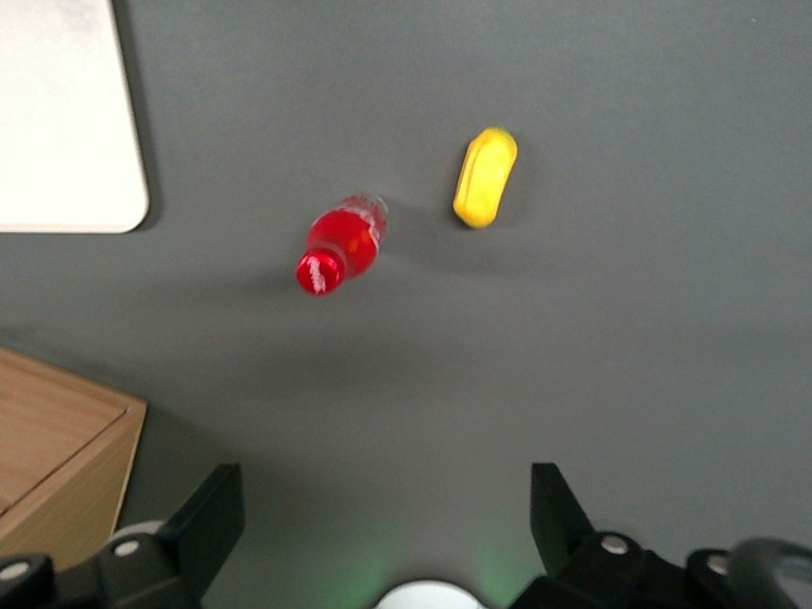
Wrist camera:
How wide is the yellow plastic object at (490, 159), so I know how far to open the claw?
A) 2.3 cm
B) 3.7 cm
B) 3.7 cm
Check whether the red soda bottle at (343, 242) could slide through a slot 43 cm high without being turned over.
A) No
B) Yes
B) Yes
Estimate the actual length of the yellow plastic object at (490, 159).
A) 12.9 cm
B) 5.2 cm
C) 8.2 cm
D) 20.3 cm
C) 8.2 cm
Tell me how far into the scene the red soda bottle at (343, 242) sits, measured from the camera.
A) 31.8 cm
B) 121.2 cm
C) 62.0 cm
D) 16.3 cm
A) 31.8 cm
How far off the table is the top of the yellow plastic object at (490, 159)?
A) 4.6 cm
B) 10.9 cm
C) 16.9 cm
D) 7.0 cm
A) 4.6 cm
